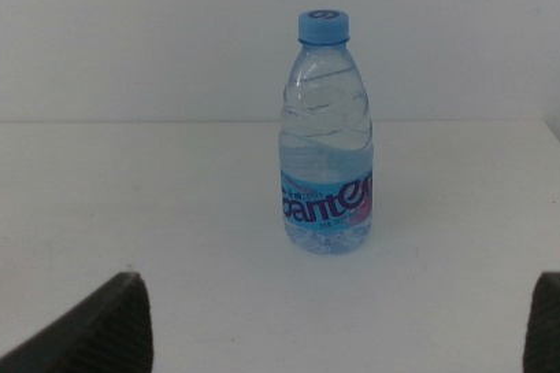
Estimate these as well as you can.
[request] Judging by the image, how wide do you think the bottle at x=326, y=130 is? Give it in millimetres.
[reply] 62
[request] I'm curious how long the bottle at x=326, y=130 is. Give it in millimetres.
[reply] 166
